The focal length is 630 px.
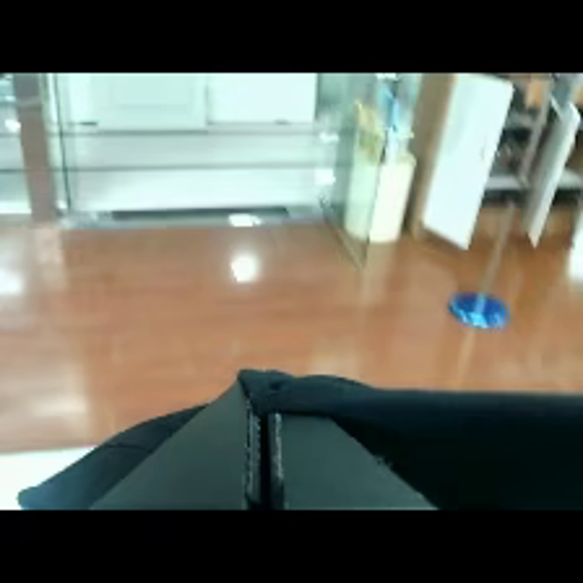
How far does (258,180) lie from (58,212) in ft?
1.56

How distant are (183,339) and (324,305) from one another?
287 millimetres

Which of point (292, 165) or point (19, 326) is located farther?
point (292, 165)

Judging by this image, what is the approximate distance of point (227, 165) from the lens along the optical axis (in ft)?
4.88

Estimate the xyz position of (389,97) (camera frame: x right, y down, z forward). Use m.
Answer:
(0.226, -0.394, 1.205)

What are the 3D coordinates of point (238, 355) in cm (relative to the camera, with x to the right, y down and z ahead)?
(-5.8, 9.2, 107.9)

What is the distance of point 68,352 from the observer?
3.488 feet

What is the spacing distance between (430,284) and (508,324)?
0.595 feet

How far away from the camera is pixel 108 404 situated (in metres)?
0.96

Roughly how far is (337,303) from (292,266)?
0.517ft

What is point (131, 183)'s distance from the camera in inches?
57.72

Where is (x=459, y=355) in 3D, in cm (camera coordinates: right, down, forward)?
(33.0, 9.4, 110.1)

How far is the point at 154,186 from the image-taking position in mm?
1478

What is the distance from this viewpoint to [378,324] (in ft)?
3.85

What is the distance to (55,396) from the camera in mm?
970

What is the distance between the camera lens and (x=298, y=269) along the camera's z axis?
1329 millimetres

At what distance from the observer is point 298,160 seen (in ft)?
4.94

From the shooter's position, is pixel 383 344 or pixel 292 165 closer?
pixel 383 344

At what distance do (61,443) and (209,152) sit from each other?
813 mm

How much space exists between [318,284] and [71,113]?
650 millimetres

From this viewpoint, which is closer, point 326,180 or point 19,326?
point 19,326
